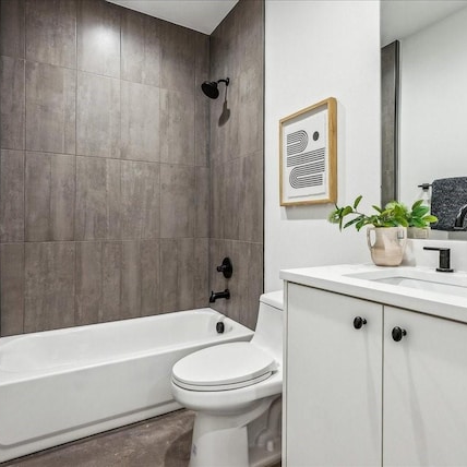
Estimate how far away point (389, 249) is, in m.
1.237
